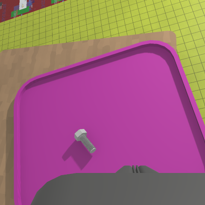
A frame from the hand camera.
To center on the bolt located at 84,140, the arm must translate left.
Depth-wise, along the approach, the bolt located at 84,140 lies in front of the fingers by 16.5 cm.
